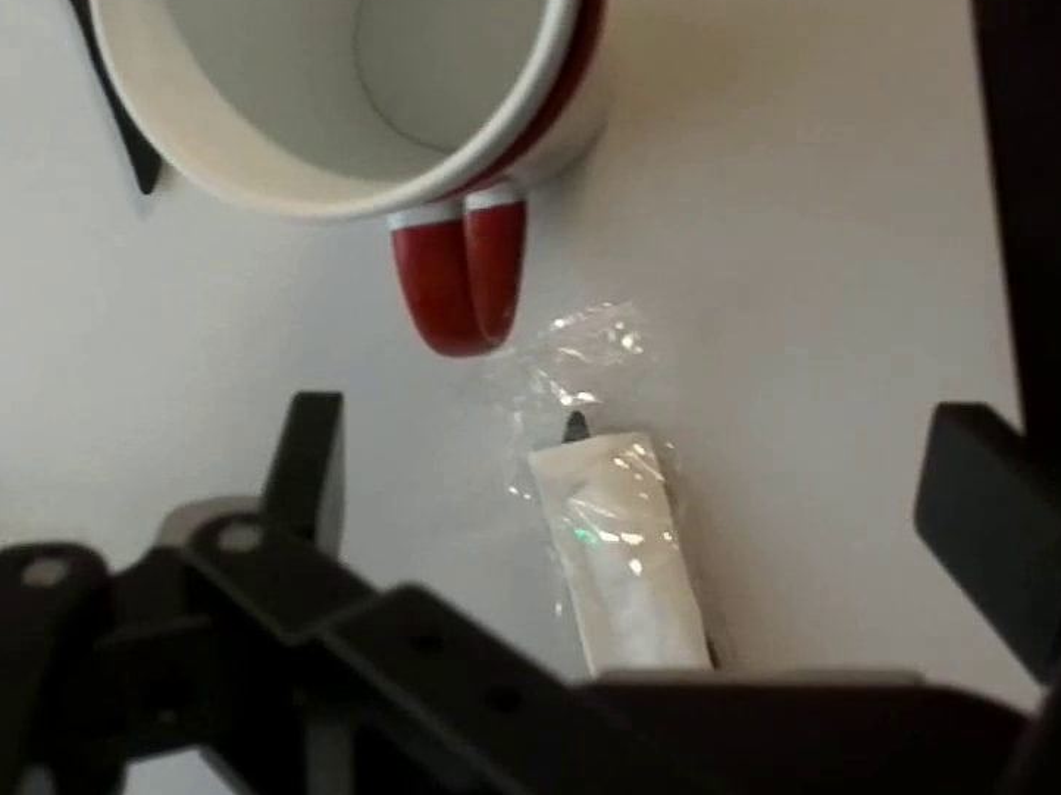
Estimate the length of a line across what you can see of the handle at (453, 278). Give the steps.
Physical span ≈ 3.0 cm
Endpoints: (402, 293), (521, 260)
Apparent span = √((521 - 402)² + (293 - 260)²) = 123 px
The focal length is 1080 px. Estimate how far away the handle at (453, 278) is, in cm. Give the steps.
Distance = focal length × physical span / apparent span = 1080 × 3.0 / 123 = 26.3 cm
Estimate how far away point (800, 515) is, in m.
0.312
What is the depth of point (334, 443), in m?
0.142
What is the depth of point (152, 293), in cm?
36.2
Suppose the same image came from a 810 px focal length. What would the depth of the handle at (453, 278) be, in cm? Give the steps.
Distance = focal length × physical span / apparent span = 810 × 3.0 / 123 = 19.8 cm
